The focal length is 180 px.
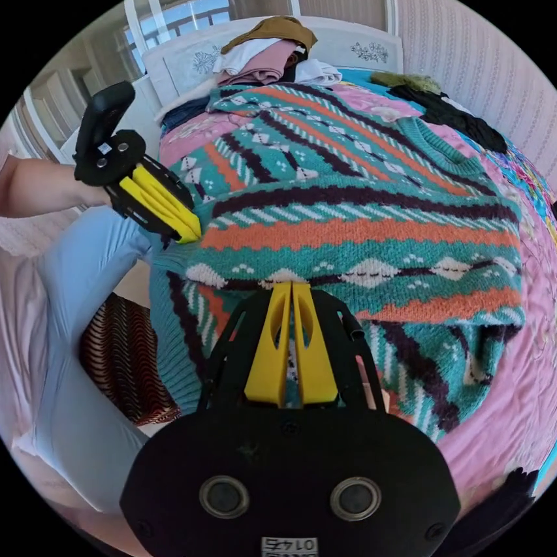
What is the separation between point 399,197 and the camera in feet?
0.50

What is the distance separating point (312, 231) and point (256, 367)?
0.387 feet

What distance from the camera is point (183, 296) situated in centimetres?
16.3

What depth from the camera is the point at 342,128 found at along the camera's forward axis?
0.26m

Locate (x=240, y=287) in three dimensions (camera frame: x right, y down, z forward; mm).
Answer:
(-30, 7, 144)

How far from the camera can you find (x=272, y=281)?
0.462 feet

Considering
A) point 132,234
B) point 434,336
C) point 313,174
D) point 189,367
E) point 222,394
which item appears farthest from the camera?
point 132,234

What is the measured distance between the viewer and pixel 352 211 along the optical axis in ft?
0.50

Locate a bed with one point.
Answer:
[539, 382]

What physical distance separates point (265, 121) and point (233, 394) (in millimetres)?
406

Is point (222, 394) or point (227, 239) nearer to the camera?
point (222, 394)

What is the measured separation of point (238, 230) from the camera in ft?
0.53

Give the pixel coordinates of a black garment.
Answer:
(461, 117)

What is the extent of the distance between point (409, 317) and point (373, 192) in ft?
0.41

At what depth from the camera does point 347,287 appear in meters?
0.13

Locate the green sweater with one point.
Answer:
(343, 160)

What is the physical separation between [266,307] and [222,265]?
0.07m

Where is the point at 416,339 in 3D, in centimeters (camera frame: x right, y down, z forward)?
(10.1, 4.4, 10.5)

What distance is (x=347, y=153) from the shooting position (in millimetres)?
218
